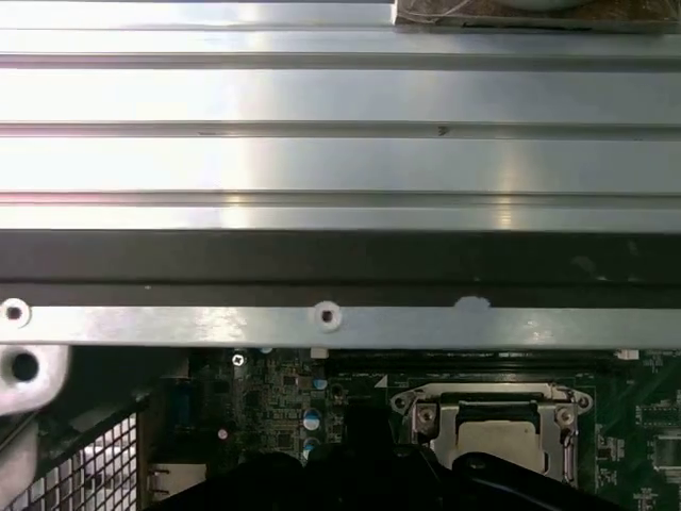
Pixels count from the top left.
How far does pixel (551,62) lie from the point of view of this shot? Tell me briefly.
Looks like 9.6 in.
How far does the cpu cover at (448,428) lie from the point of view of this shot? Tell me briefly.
Looks like 8.2 in.
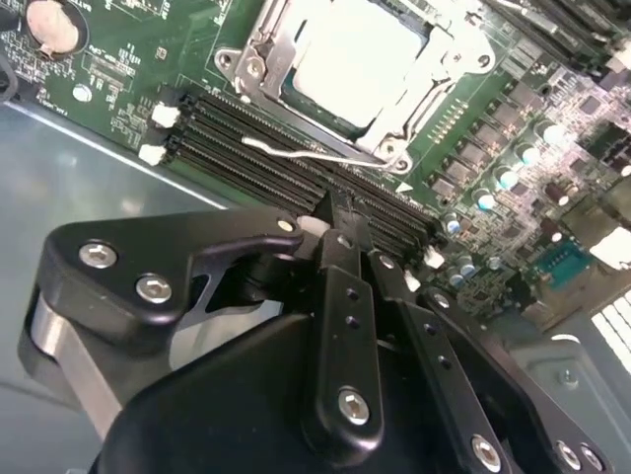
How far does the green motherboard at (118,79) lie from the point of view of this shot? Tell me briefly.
Looks like 6.8 in.
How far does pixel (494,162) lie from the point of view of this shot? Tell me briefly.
Looks like 7.4 in.
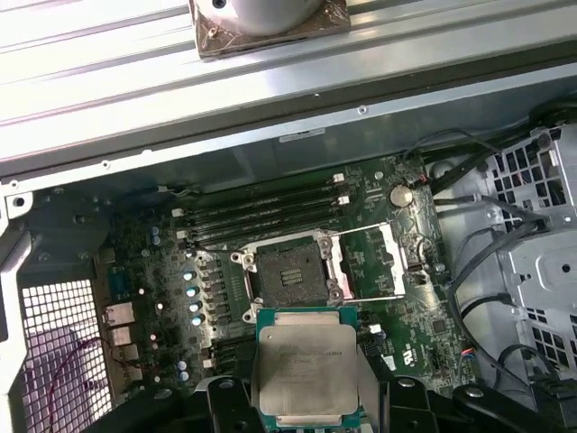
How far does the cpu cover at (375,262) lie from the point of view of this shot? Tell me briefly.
Looks like 12.9 in.
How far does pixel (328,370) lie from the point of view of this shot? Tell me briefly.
Looks like 6.1 in.
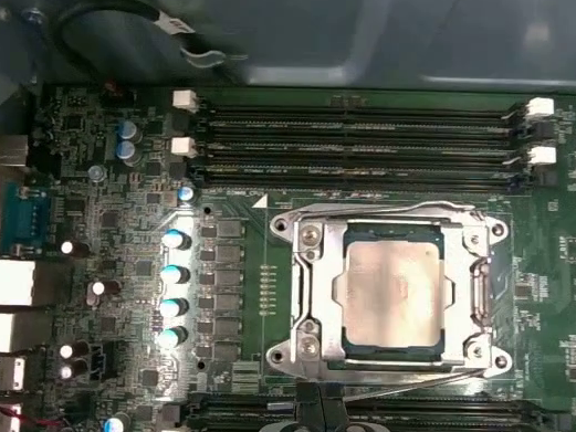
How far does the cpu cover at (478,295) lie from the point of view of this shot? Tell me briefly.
Looks like 7.1 in.
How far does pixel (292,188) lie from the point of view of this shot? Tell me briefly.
Looks like 7.6 in.
